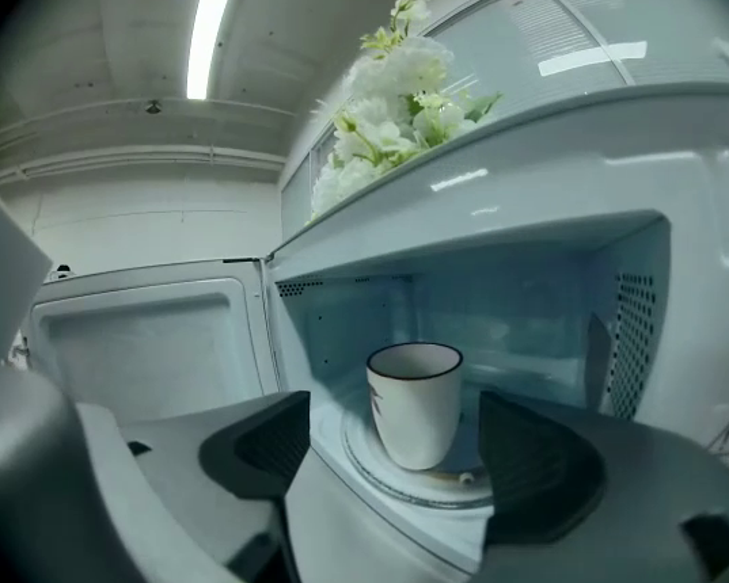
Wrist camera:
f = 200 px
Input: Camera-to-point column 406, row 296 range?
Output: The range from the camera to point column 406, row 296 is 385 mm.
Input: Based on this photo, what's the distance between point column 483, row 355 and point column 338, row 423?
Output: The straight-line distance between point column 483, row 355 and point column 338, row 423 is 253 mm.
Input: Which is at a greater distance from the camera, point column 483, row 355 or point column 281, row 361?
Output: Of point column 483, row 355 and point column 281, row 361, the one with the larger depth is point column 483, row 355.
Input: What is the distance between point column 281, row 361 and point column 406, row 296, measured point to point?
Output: The vector from point column 281, row 361 to point column 406, row 296 has a length of 246 mm.
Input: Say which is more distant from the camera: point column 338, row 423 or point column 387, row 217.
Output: Depth comparison of point column 338, row 423 and point column 387, row 217: the farther is point column 338, row 423.
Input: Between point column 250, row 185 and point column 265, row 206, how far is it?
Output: Taking depth into account, point column 265, row 206 and point column 250, row 185 are 400 mm apart.
